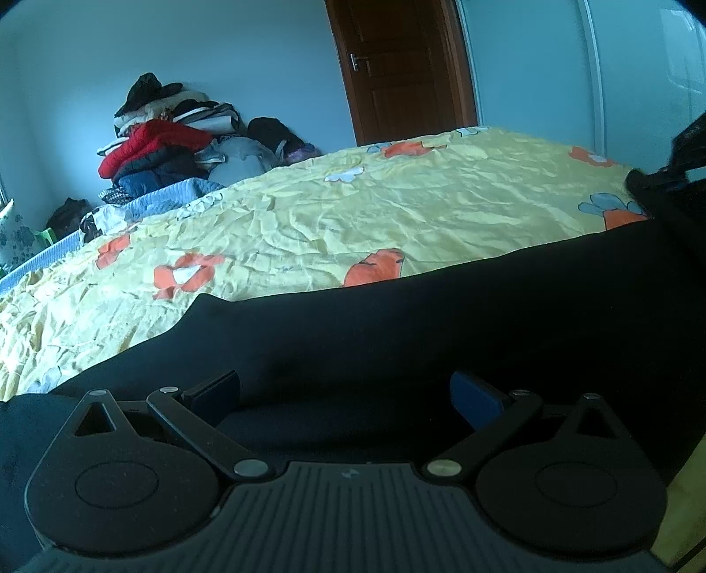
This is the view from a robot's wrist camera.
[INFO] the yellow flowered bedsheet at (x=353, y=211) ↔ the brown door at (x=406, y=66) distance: 2.30 metres
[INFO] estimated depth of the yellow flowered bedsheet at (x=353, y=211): 0.35 metres
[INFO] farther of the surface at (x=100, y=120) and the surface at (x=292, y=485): the surface at (x=100, y=120)
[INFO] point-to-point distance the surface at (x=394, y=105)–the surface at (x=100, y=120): 2.29 metres
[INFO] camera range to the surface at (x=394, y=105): 2.12 metres
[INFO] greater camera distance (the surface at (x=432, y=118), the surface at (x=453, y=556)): the surface at (x=432, y=118)
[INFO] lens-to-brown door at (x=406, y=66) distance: 1.96 metres
